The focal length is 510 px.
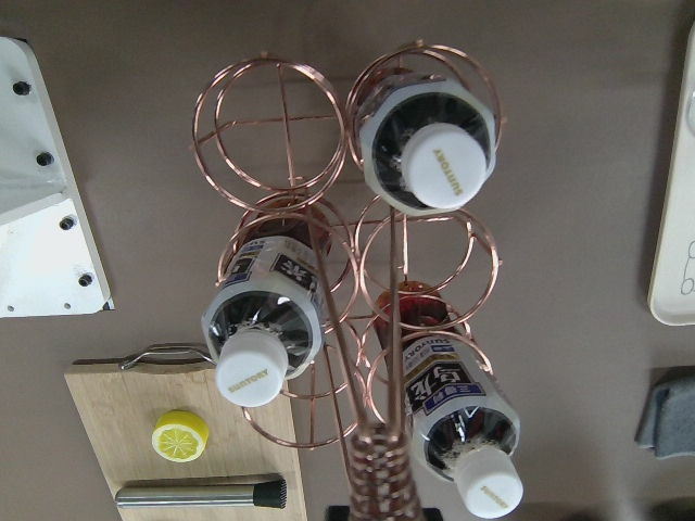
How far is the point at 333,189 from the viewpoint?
1.491 ft

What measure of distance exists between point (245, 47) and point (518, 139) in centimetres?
23.8

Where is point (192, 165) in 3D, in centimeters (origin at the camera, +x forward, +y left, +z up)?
(44.4, 13.6, 8.6)

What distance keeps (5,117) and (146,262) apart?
0.163 metres

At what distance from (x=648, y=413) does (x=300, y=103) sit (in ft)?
1.653

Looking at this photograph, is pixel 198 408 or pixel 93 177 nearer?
pixel 93 177

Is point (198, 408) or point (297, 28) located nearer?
point (297, 28)

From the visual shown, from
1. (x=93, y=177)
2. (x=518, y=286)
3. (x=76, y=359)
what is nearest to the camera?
(x=93, y=177)

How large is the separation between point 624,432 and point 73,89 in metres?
0.666

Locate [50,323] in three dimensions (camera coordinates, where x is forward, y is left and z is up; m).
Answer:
(0.517, 0.305, -0.062)

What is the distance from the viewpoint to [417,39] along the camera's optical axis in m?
0.395

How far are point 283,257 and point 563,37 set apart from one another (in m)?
0.280

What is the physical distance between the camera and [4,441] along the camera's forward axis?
0.591m

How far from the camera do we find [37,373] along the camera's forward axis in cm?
54.6

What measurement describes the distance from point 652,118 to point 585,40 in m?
0.091

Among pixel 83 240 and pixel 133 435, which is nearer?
pixel 83 240

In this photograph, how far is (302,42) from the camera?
39.8 cm

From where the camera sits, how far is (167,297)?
504mm

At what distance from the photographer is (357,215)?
1.528ft

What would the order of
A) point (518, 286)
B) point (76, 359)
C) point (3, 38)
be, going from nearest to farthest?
1. point (3, 38)
2. point (518, 286)
3. point (76, 359)

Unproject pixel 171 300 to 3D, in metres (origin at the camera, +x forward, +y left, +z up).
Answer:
(0.506, 0.177, -0.037)

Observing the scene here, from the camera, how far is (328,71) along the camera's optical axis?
1.340 feet

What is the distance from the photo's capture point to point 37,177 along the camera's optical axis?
1.384 ft
